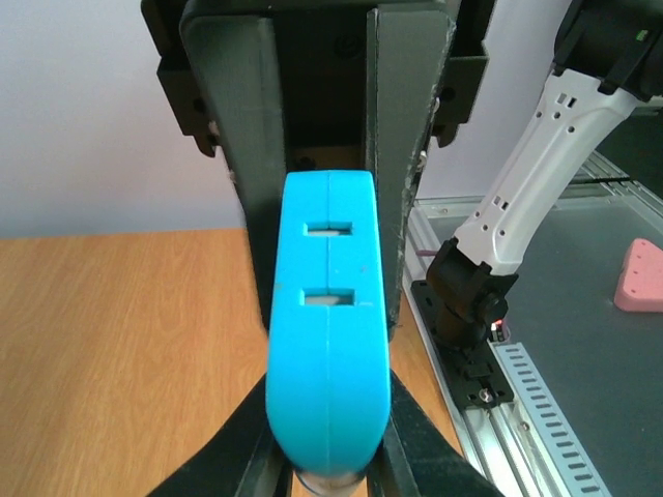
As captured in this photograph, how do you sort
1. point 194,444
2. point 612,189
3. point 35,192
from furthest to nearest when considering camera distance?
1. point 612,189
2. point 35,192
3. point 194,444

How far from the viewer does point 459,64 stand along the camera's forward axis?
12.8 cm

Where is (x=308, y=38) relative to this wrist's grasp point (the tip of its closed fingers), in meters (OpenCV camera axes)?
(-0.006, -0.088, 0.011)

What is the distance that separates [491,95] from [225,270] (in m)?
0.51

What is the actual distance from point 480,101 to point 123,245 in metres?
0.63

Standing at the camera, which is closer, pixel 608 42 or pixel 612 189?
pixel 608 42

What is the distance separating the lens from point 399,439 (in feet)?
0.20

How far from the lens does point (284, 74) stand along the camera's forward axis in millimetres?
116

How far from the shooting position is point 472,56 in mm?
127

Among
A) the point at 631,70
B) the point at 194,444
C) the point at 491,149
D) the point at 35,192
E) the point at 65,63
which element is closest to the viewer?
the point at 631,70

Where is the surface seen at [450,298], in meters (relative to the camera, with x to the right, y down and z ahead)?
(0.135, 0.059, 0.449)

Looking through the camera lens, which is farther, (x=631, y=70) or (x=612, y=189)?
(x=612, y=189)

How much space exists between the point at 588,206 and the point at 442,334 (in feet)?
1.60

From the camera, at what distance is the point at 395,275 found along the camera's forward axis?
8.7cm

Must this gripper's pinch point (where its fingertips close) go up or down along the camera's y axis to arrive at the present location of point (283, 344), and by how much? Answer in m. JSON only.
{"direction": "up", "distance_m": 0.018}

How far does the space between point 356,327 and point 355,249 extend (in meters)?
0.01

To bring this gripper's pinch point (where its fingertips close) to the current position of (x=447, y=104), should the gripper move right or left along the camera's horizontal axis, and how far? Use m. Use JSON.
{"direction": "right", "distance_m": 0.041}

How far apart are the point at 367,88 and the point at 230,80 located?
0.03 metres

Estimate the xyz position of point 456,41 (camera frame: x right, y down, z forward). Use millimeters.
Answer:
(40, -63, 125)

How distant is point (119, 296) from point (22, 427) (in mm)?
188

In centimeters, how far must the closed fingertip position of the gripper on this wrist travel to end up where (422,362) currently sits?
44.3

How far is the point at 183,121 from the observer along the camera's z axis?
0.465ft

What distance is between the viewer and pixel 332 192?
0.255 ft

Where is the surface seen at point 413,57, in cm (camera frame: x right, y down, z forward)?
(2.0, -4.4, 9.4)

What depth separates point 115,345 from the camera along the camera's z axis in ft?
1.66

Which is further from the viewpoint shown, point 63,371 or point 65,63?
point 65,63

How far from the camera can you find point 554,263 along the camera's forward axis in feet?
2.14
